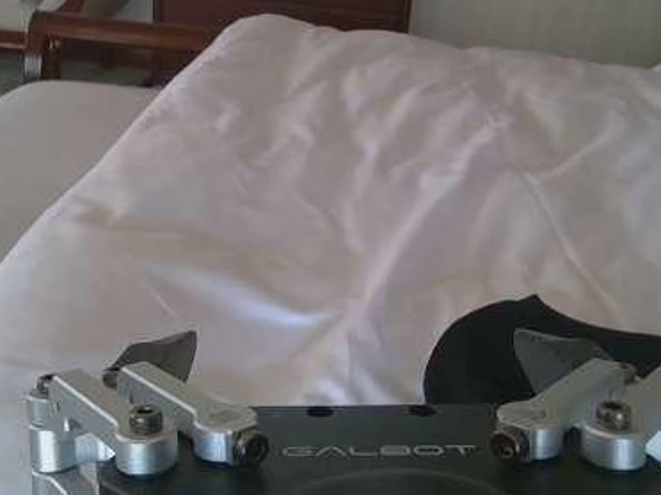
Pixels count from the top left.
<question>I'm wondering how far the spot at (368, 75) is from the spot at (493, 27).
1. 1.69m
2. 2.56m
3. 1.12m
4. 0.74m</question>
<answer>2</answer>
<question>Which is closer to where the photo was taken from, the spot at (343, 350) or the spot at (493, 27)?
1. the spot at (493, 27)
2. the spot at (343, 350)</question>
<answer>2</answer>
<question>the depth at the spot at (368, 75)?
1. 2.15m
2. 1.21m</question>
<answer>2</answer>
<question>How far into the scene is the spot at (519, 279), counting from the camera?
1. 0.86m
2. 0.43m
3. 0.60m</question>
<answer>3</answer>
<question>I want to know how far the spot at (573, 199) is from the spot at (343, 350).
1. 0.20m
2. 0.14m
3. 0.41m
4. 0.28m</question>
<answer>3</answer>
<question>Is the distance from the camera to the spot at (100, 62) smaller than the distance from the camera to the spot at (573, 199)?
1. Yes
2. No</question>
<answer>2</answer>
